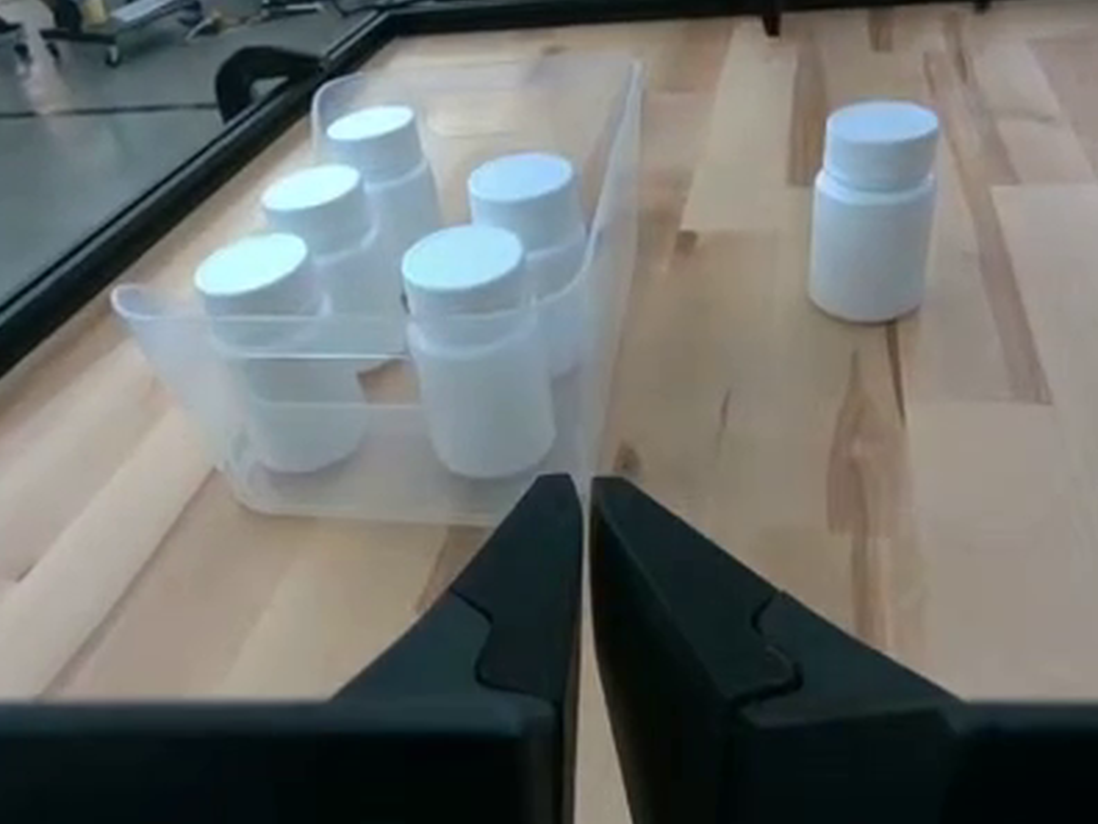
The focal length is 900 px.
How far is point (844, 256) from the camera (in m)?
0.315
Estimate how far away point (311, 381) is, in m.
0.255
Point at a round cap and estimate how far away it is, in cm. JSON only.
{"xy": [885, 129], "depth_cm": 29.5}
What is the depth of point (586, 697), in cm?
21.7
